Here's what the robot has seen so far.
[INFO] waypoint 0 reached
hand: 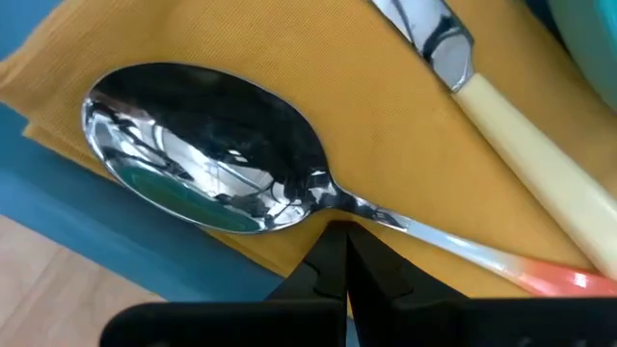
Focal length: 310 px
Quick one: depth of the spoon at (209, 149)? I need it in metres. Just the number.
0.087
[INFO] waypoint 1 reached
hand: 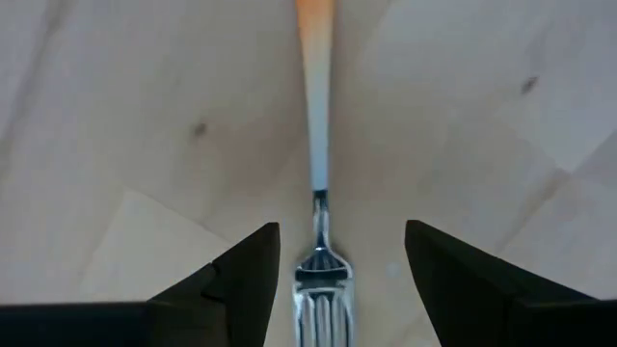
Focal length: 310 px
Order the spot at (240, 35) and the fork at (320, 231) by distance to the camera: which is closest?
spot at (240, 35)
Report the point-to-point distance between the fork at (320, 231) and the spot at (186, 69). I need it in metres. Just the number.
0.077
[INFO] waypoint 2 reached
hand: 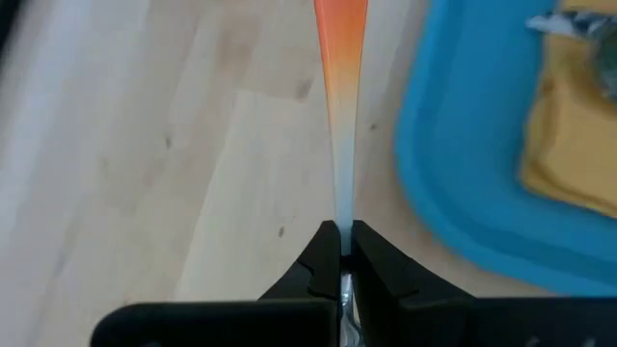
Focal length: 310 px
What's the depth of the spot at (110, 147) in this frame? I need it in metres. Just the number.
0.221
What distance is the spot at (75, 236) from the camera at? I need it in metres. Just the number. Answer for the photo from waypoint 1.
0.129
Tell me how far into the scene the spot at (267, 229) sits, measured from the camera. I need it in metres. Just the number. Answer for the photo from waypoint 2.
0.192
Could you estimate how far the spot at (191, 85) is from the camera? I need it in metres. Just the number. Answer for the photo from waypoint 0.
0.082
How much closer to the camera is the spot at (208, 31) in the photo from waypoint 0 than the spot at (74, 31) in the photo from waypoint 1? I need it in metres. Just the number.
0.020
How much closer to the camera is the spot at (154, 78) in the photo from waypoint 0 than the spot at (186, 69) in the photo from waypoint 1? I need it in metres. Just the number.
0.026
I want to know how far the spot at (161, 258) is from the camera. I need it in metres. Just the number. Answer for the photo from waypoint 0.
0.093
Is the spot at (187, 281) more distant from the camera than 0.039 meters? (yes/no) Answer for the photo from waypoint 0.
Yes.
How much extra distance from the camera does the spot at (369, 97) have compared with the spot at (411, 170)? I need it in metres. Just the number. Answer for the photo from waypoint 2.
0.029
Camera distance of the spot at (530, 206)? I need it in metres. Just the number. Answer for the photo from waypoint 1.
0.119
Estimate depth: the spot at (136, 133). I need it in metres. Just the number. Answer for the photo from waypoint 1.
0.114
